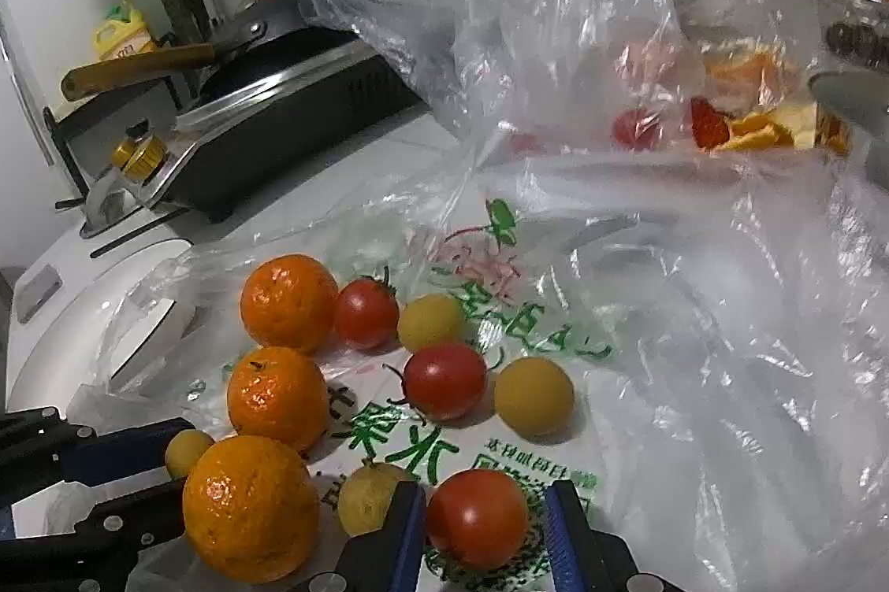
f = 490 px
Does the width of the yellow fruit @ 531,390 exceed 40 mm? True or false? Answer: false
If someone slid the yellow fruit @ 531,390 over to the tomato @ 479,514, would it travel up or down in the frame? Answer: down
